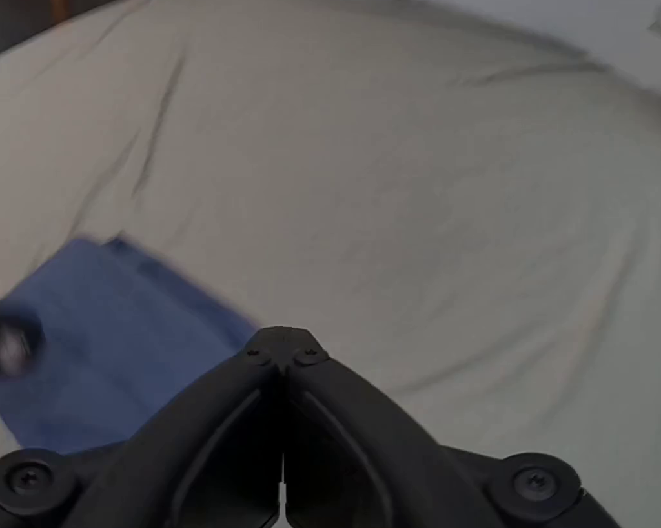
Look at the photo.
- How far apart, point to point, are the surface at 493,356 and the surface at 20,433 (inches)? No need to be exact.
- It's about 15 inches.
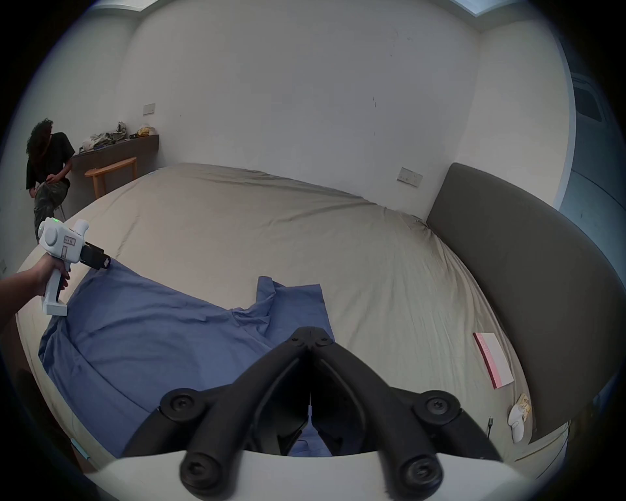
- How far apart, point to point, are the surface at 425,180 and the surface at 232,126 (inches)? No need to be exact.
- It's about 55 inches.
